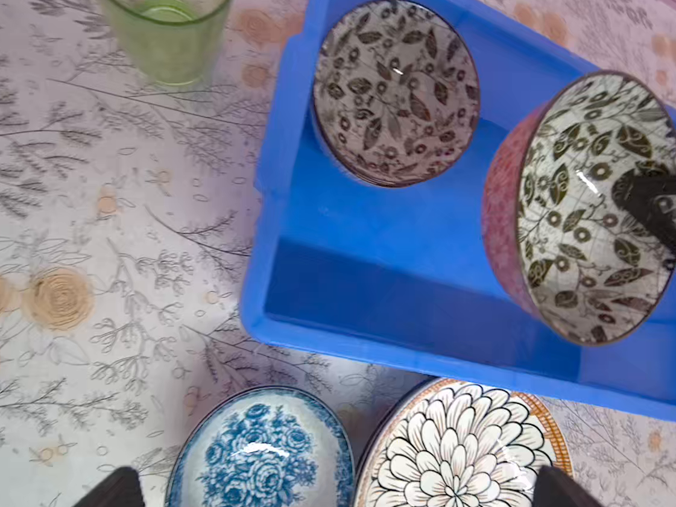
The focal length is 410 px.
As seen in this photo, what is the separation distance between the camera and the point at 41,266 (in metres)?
0.269

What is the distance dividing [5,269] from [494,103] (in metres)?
0.399

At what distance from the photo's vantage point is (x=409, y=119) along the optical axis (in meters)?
0.323

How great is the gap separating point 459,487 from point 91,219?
1.136ft

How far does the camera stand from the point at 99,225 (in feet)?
0.930

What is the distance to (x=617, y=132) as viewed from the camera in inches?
8.33

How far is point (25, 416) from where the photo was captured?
25.8cm

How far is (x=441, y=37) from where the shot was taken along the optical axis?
0.288m

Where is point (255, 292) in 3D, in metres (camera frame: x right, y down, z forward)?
(-0.044, 0.020, 0.216)

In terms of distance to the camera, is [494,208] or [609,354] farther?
[609,354]

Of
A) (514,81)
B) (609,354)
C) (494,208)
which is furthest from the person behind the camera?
(609,354)

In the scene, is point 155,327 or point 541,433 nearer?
point 155,327

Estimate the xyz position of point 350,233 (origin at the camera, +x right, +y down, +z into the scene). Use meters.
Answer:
(0.010, -0.015, 0.338)

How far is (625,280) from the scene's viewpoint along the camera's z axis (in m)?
0.218

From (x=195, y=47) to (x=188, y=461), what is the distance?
24.0cm

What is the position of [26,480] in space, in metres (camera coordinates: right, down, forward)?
(-0.196, 0.134, 0.255)

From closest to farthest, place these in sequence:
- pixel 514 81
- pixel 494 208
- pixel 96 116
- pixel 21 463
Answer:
pixel 494 208, pixel 21 463, pixel 96 116, pixel 514 81

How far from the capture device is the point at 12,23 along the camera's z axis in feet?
0.914

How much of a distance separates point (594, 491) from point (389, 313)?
11.21 inches

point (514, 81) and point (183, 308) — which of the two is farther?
point (514, 81)

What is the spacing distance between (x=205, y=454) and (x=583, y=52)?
537 mm

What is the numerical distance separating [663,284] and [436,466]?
21.3 centimetres

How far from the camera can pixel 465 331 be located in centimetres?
36.6
